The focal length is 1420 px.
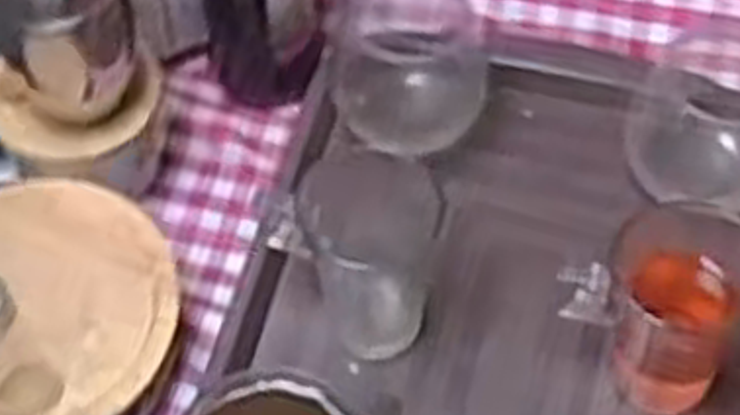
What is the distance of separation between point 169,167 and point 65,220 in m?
0.10

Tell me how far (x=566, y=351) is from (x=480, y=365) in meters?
0.05

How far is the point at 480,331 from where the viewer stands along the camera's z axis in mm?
783

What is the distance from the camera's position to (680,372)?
73.3 cm

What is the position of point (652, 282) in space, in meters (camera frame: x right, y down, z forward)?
(0.146, 0.039, 0.741)

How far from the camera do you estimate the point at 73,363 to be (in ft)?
2.39

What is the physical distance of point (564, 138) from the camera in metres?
0.85

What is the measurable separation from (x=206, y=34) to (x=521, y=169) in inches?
8.21

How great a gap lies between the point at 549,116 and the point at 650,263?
0.497 ft

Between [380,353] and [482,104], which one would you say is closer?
[380,353]

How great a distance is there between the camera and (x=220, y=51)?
86.8 cm

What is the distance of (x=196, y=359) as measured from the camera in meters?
0.77

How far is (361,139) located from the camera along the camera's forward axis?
32.31 inches

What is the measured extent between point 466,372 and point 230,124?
21.6 centimetres

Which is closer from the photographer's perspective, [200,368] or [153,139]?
[200,368]

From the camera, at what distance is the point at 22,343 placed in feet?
2.42

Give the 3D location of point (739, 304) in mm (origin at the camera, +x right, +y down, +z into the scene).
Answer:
(180, 47, 700)

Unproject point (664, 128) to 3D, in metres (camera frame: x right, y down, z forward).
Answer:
(0.172, -0.046, 0.833)

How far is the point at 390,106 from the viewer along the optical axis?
0.83 m

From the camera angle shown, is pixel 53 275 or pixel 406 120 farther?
pixel 406 120

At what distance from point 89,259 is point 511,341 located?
0.23 metres
